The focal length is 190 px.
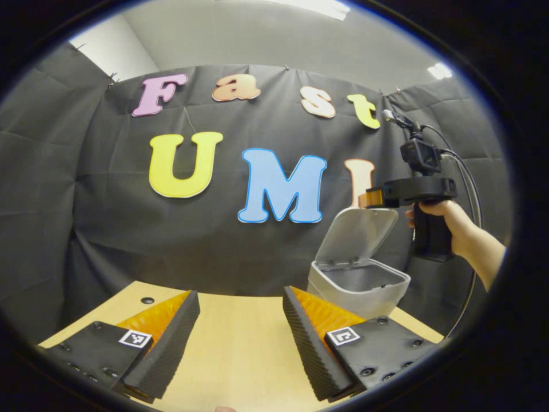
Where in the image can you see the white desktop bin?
(358,284)

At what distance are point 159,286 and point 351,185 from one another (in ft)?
3.714

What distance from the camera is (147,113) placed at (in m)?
0.706

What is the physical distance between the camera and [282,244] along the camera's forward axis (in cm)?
79.8

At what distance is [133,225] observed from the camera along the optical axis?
65.7 cm

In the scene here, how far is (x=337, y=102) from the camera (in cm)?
92.3

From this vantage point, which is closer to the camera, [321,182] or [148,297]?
[148,297]

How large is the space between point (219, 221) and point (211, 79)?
0.920 meters

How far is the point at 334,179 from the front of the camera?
870 millimetres

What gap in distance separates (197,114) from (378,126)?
113.3 centimetres

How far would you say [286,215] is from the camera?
2.650 feet

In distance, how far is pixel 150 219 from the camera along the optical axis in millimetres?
678

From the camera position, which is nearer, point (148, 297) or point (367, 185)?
point (148, 297)

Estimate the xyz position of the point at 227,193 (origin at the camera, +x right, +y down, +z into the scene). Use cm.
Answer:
(-19.6, -6.3, 75.6)

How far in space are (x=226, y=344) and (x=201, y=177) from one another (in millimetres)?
751

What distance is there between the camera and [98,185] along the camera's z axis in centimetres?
61.0

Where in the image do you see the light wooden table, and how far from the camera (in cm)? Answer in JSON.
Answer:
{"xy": [239, 343], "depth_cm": 43.3}

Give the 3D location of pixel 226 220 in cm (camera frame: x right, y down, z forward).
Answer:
(-20.3, 7.0, 75.1)
